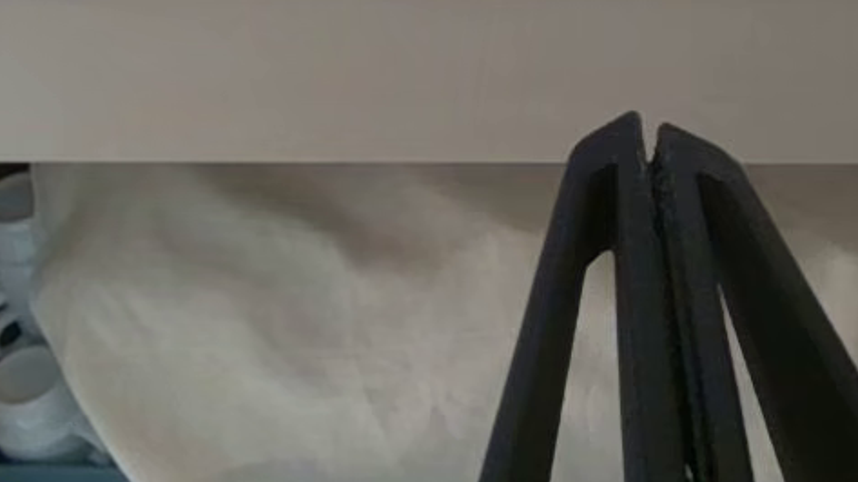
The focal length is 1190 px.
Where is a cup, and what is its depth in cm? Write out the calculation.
Pixel: (33, 417)
Edges: (3, 359), (55, 461)
Size in pixels = √((55 - 3)² + (461 - 359)²) = 114 px
True size ≈ 7.5 cm
Distance = focal length × true size / size in pixels = 1190 × 7.5 / 114 = 78.3 cm
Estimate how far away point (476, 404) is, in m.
0.701
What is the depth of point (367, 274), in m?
0.703
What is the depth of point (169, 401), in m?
0.725
